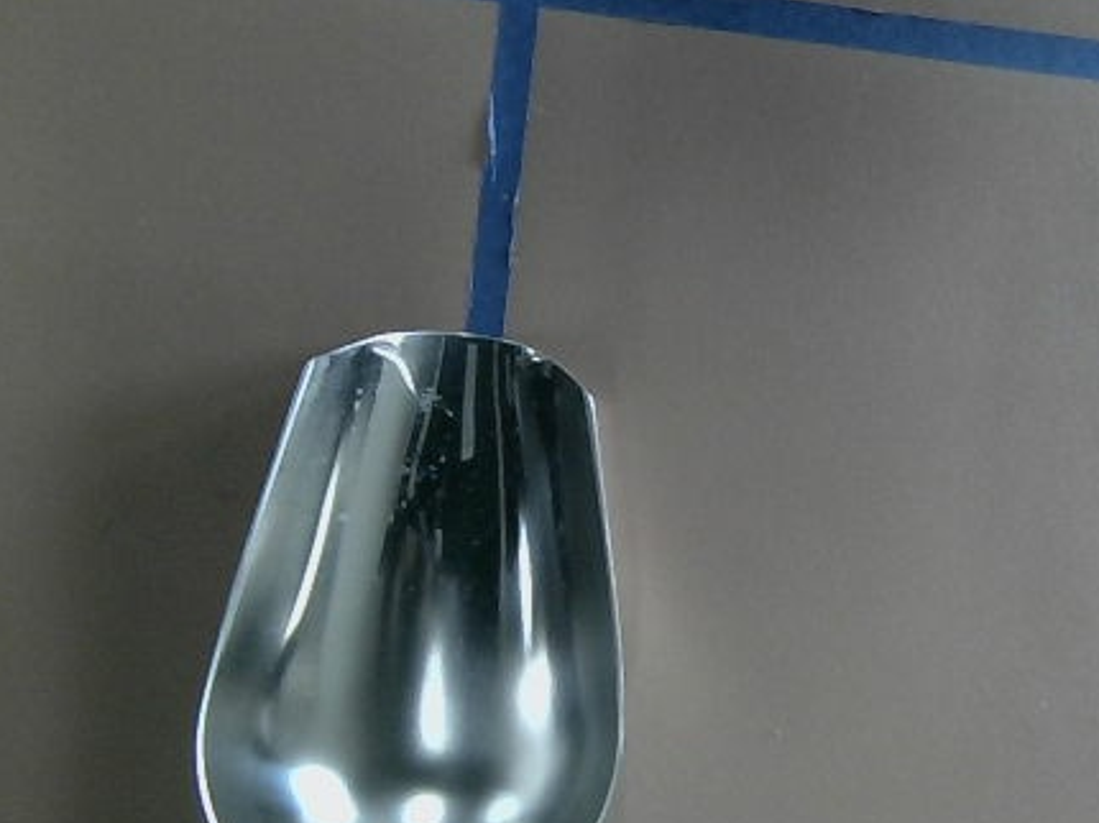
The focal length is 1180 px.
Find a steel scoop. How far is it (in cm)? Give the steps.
Position in the image: (412, 658)
Endpoints: (209, 683), (609, 789)
Apparent size = √((609 - 209)² + (789 - 683)²) = 414 px
Real size ≈ 9.8 cm
Depth = focal length · real size / apparent size = 1180 · 9.8 / 414 = 27.9 cm
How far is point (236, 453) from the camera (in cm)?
31.1
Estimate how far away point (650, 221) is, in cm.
31.0
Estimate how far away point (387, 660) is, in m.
0.287
